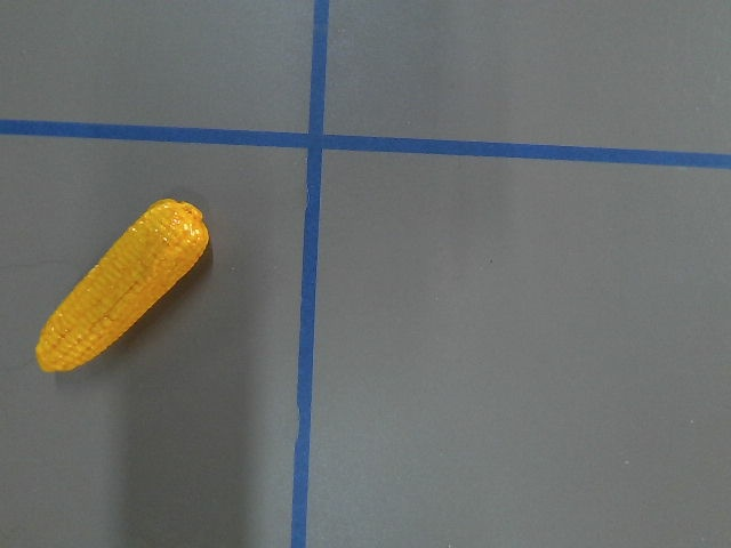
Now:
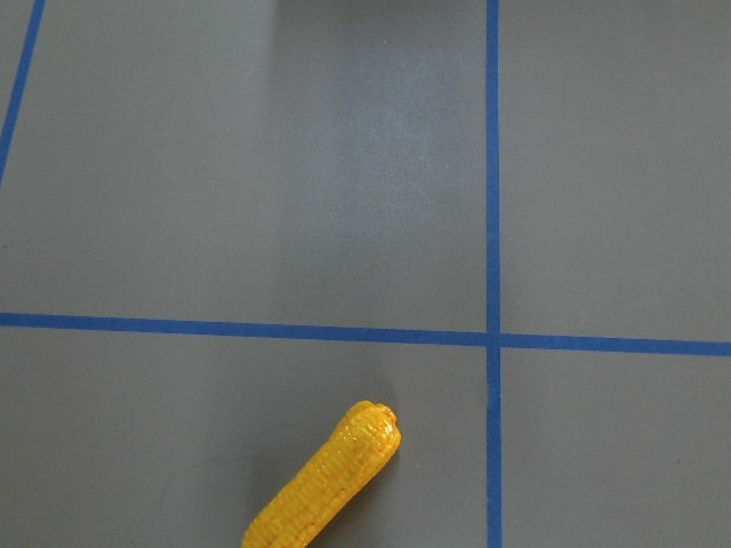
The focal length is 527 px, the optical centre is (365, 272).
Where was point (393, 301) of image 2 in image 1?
[208, 99]
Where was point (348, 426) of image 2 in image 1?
[143, 221]
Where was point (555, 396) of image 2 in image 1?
[375, 199]
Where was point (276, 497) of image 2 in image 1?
[71, 292]
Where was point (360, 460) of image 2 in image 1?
[153, 254]
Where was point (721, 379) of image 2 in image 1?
[541, 182]
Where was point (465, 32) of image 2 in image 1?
out of view
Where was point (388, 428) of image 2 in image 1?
[187, 223]
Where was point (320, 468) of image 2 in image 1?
[112, 263]
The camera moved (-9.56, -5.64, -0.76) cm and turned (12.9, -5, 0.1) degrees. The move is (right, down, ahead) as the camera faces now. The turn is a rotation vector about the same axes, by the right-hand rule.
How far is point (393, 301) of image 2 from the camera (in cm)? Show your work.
Match in image 1: (208, 99)
Lens distortion: small
With the camera's turn undone = (208, 99) rotated by (-12.9, 5, -0.1) degrees = (263, 226)
Disparity in x = 263 - 393 = -130 px
Pixels from centre = 263 - 365 = -102 px
Depth = (focal length * move right - pixels from centre * move ahead) / disparity = (527 * (-9.56) - (-102) * (-0.76)) / (-130) = (-5038.12 - 77.52) / (-130) = -5115.64 / (-130) = 39.4 cm
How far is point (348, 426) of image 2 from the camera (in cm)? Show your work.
Match in image 1: (143, 221)
Lens distortion: small
With the camera's turn undone = (143, 221) rotated by (-12.9, 5, -0.1) degrees = (195, 340)
Disparity in x = 195 - 348 = -153 px
Pixels from centre = 195 - 365 = -170 px
Depth = (focal length * move right - pixels from centre * move ahead) / disparity = (527 * (-9.56) - (-170) * (-0.76)) / (-153) = (-5038.12 - 129.2) / (-153) = -5167.32 / (-153) = 33.8 cm
